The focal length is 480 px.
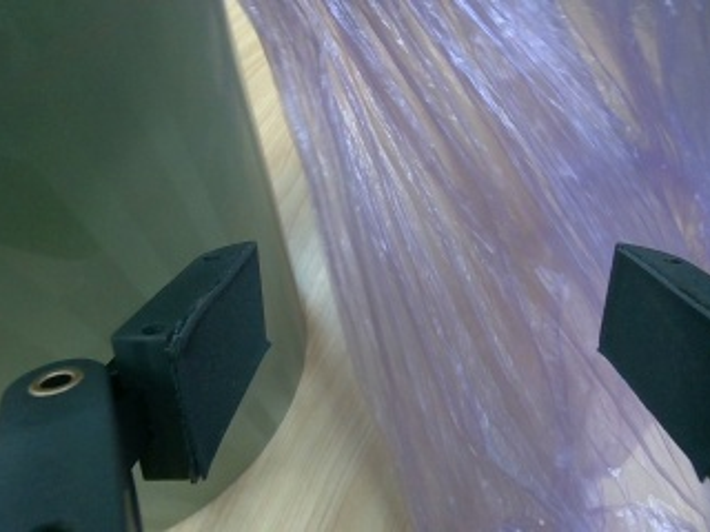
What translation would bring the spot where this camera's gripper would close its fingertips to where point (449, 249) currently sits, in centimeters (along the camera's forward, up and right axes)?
(13.1, 1.6, 2.9)

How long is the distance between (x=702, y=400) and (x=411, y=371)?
0.490 feet

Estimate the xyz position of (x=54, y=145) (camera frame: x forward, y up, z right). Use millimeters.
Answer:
(108, 26, -64)

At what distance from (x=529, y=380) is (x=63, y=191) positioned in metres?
0.178

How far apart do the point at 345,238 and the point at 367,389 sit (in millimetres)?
86

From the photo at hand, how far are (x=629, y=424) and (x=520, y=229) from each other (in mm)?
106

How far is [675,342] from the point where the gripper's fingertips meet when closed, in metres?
0.050

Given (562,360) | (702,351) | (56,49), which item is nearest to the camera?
(702,351)

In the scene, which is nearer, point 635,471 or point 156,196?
point 156,196

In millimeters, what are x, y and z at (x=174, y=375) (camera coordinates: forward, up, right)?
(69, -15, -25)

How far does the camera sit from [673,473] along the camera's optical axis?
0.170 m

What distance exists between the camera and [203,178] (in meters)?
0.144

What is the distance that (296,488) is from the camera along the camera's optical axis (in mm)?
193

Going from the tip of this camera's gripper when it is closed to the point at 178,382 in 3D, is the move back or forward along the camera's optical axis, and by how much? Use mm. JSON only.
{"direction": "back", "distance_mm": 43}

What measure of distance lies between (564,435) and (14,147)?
0.197 m

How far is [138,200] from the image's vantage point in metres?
0.128

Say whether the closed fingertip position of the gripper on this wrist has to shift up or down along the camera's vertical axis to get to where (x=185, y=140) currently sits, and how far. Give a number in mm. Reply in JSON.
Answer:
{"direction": "up", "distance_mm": 42}

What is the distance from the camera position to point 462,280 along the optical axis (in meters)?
0.232

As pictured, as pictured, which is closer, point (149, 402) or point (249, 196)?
point (149, 402)

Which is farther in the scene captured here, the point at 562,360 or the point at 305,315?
the point at 305,315

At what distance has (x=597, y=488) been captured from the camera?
17.4 centimetres

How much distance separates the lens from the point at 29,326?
0.404 feet

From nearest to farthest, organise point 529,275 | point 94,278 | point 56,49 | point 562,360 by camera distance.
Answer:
point 56,49 → point 94,278 → point 562,360 → point 529,275

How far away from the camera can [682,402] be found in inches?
2.93

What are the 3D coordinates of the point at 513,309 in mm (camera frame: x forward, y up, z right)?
(219, -20, 74)

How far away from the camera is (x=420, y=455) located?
0.632 feet

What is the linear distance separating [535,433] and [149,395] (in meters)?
0.165
